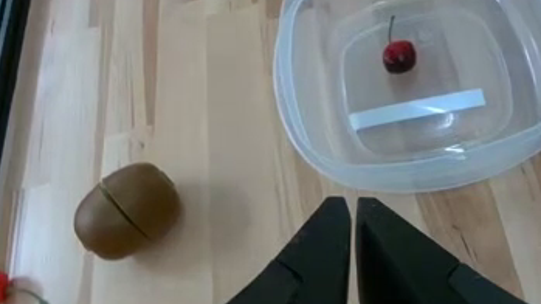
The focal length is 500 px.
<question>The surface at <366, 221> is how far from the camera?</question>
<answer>3.6in</answer>
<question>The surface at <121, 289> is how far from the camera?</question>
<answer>13.5in</answer>
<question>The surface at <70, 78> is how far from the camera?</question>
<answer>17.5in</answer>
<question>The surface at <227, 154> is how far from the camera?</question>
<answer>14.1in</answer>
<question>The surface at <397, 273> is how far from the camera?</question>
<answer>2.8in</answer>
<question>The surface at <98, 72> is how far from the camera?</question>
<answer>17.2in</answer>
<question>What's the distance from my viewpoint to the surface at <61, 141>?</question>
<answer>16.4in</answer>
